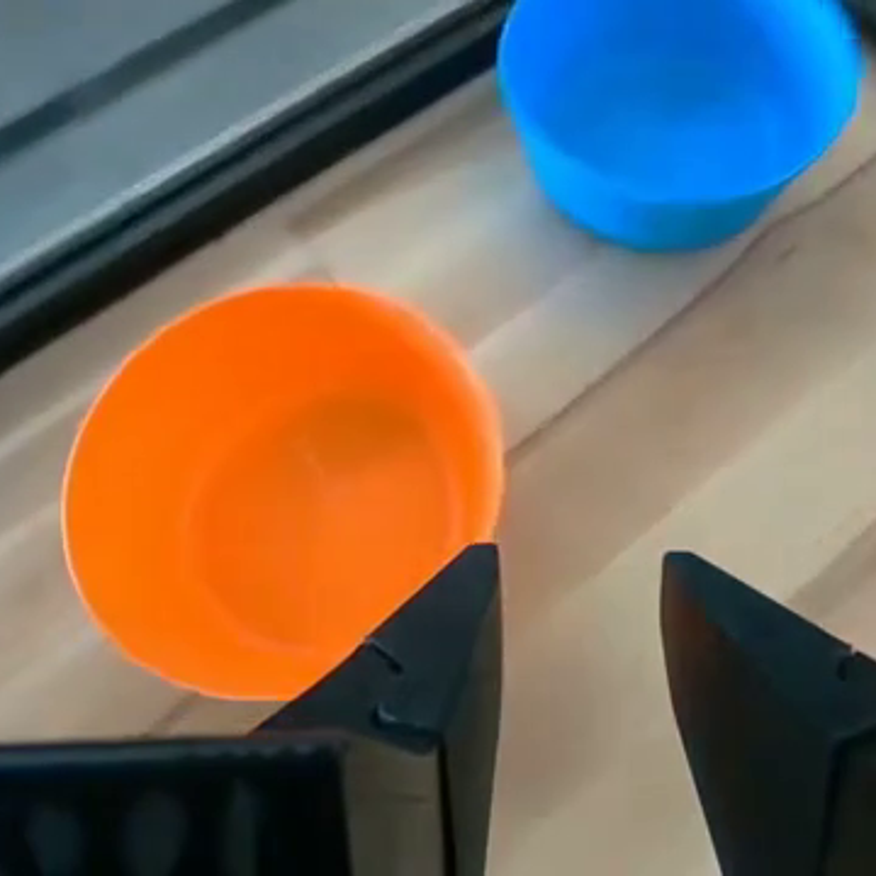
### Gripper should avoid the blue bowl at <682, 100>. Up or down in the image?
Down

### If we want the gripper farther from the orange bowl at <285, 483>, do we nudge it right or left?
Right

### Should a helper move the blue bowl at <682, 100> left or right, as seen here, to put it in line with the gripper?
Left

